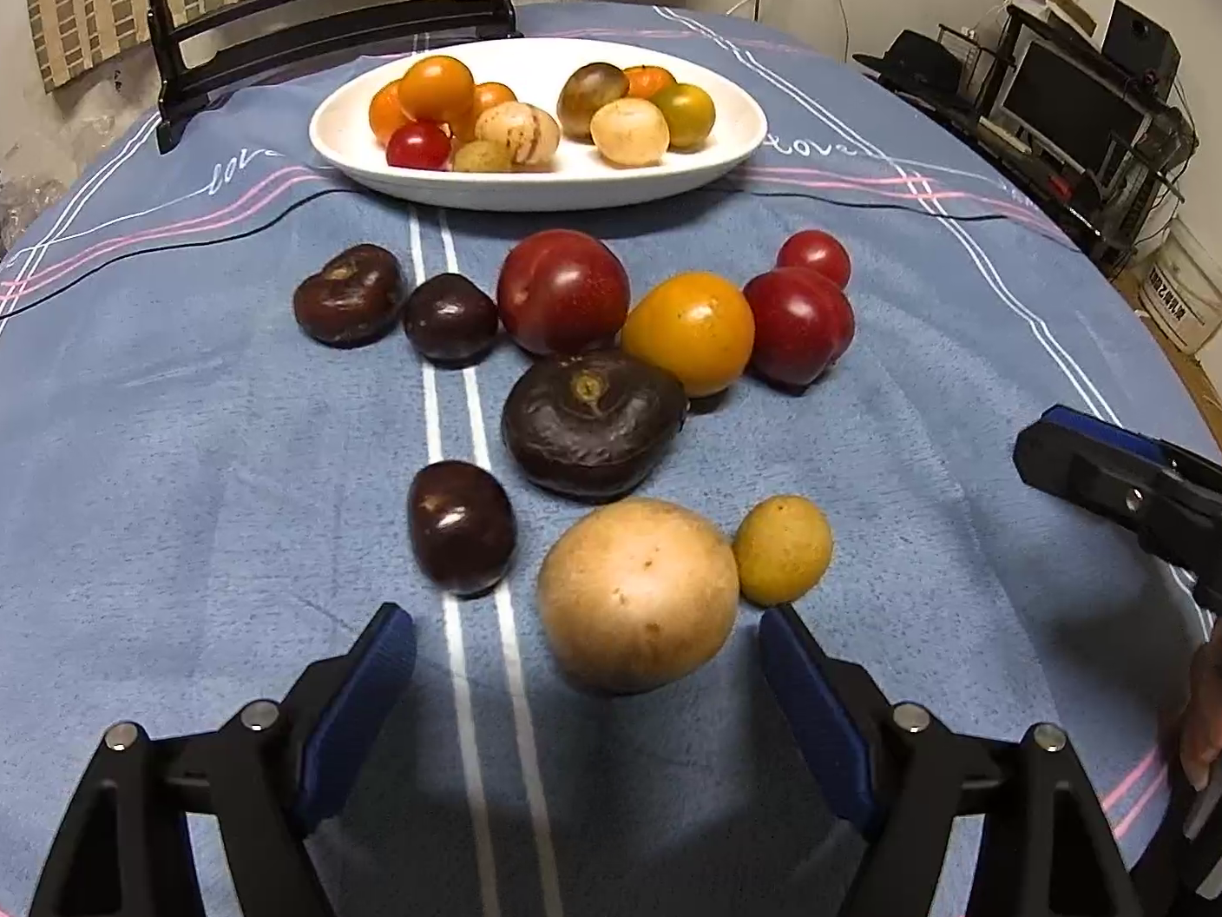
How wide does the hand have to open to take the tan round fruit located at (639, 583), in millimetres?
42 mm.
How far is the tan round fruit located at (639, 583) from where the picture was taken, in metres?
0.102 m.
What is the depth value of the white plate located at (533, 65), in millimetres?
306 mm.
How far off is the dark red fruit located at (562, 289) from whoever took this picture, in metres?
0.148 m.
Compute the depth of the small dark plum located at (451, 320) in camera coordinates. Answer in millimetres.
156 mm.
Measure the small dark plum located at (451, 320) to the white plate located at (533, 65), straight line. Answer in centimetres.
28.7 cm.
